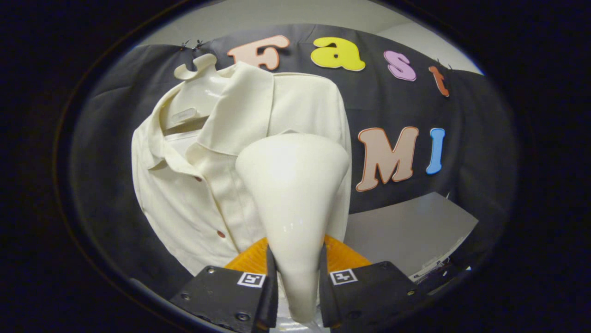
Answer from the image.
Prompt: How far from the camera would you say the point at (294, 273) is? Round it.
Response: 3 inches.

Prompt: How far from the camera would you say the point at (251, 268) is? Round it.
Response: 3 inches.

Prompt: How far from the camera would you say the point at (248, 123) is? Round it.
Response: 7 inches.

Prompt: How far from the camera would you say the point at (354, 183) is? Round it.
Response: 24 inches.

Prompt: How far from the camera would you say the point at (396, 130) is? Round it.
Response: 21 inches.

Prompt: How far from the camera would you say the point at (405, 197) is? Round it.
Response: 26 inches.

